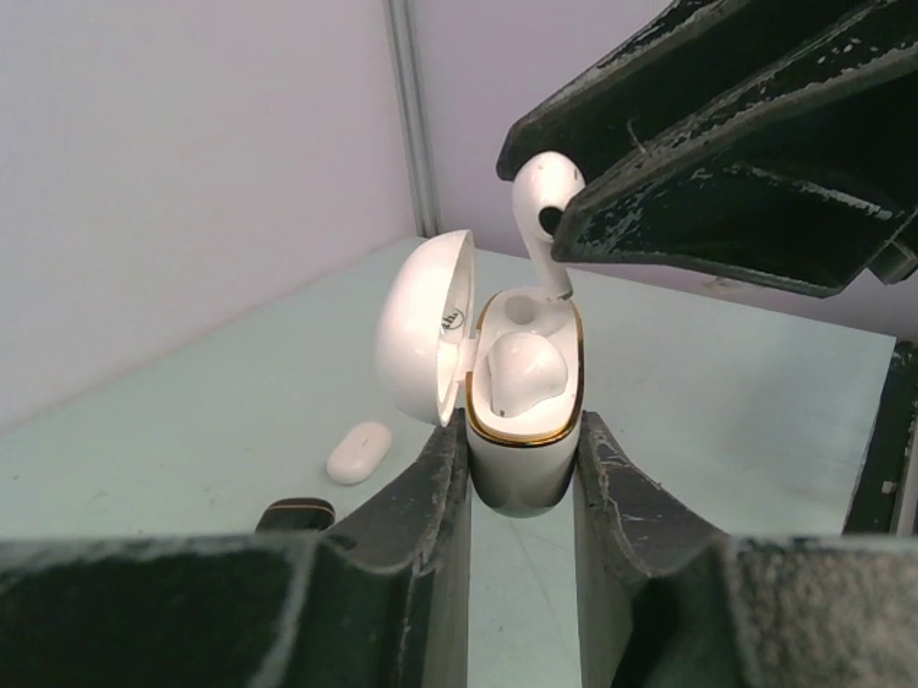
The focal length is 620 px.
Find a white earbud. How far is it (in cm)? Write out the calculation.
Pixel: (548, 181)
Edges: (538, 277), (553, 152)
Apparent size = sqrt((553 - 538)^2 + (277 - 152)^2) = 126 px
Physical size: about 2.5 cm
Depth = focal length * physical size / apparent size = 620 * 2.5 / 126 = 12.3 cm
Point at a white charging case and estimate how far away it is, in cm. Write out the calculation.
Pixel: (432, 343)
Edges: (403, 265), (573, 452)
Apparent size = sqrt((573 - 403)^2 + (452 - 265)^2) = 253 px
Physical size: about 4.8 cm
Depth = focal length * physical size / apparent size = 620 * 4.8 / 253 = 11.8 cm
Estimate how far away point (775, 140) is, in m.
0.12
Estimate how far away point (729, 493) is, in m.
0.48
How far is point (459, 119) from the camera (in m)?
0.89
